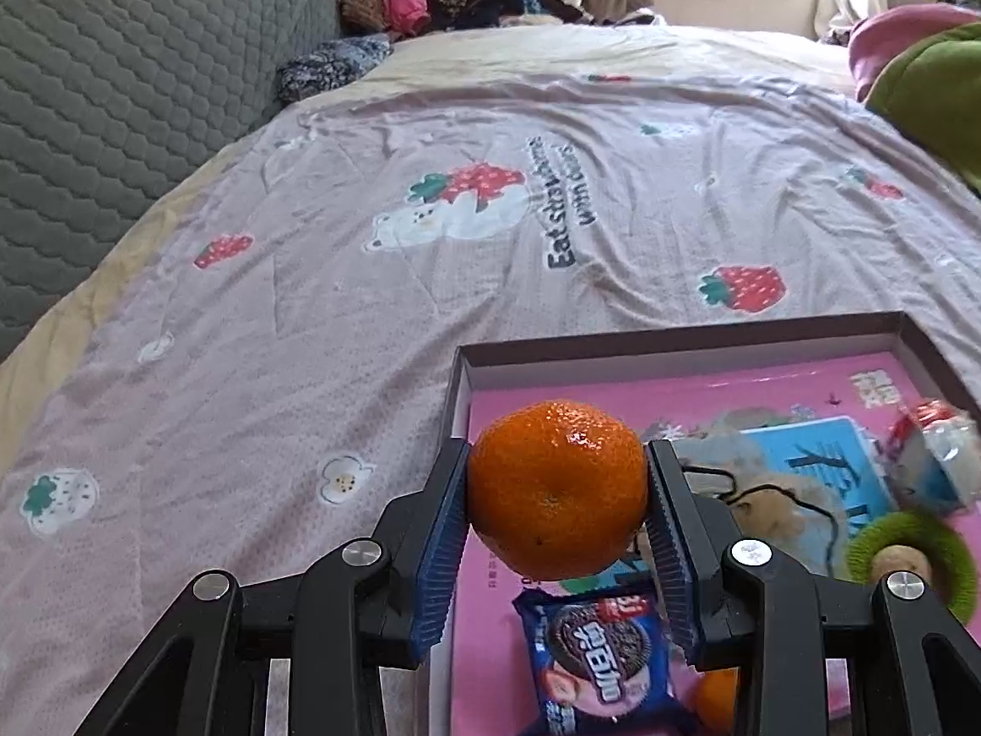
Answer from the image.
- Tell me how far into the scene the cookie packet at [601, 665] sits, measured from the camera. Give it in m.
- about 0.162 m
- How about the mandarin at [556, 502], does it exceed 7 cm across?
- no
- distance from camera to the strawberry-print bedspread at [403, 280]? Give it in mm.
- about 394 mm
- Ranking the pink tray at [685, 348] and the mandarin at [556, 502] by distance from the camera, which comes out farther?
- the pink tray
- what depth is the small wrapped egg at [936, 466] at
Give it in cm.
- about 18.9 cm
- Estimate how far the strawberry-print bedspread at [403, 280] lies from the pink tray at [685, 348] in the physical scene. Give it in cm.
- about 22.1 cm
